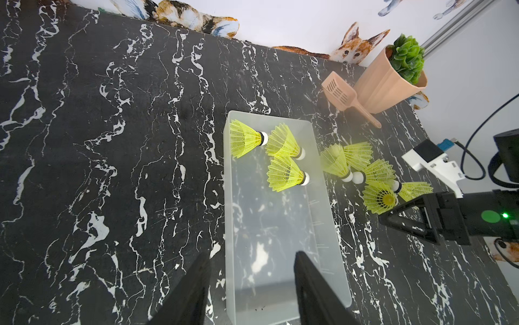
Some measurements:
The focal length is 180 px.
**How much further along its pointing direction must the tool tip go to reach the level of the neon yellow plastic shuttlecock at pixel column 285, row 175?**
20.6 cm

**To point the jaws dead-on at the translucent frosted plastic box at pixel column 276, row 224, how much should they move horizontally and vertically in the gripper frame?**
Right: 4.0 cm, down: 15.2 cm

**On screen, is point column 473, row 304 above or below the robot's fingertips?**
Below

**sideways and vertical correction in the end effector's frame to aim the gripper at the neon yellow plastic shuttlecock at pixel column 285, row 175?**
Right: 5.5 cm, down: 7.8 cm

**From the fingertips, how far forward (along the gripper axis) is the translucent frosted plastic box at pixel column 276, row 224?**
17.4 cm

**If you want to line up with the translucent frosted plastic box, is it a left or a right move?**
Right

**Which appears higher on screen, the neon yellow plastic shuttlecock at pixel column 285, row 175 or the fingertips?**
The neon yellow plastic shuttlecock at pixel column 285, row 175

